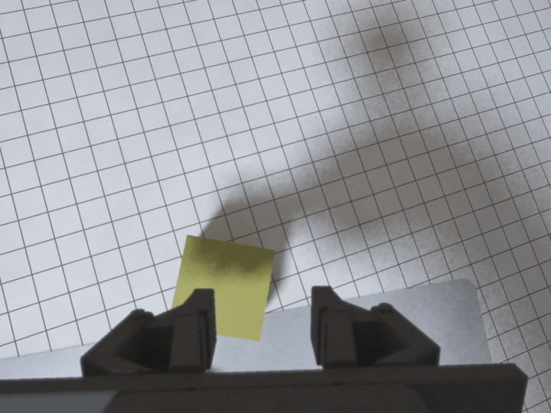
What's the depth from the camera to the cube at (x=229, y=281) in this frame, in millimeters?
I'd estimate 178 mm.
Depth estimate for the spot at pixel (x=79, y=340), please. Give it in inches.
About 8.2 in from the camera.
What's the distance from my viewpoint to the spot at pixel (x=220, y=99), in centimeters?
Close to 24.1 cm.
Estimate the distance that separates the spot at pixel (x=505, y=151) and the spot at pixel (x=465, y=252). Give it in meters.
I get 0.087 m.
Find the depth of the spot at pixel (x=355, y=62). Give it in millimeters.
About 259 mm from the camera.
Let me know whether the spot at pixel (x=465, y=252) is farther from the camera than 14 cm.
yes
